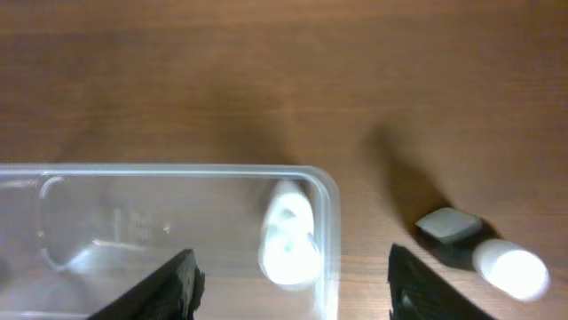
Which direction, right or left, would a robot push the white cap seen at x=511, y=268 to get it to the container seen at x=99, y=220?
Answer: Left.
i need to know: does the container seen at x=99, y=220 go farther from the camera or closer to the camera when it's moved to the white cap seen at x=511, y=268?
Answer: Closer.
